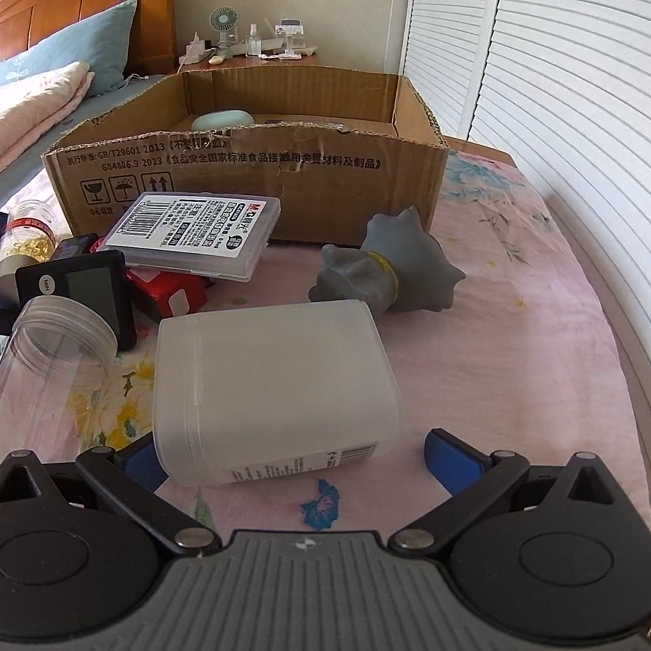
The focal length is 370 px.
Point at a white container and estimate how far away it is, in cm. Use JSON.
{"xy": [283, 389], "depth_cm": 12.0}
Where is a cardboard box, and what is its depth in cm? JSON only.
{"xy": [347, 145], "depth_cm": 17.0}
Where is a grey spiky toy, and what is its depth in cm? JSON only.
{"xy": [399, 270], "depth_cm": 16.7}
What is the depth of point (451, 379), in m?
0.170
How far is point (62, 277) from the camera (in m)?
0.159
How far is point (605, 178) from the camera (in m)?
0.298
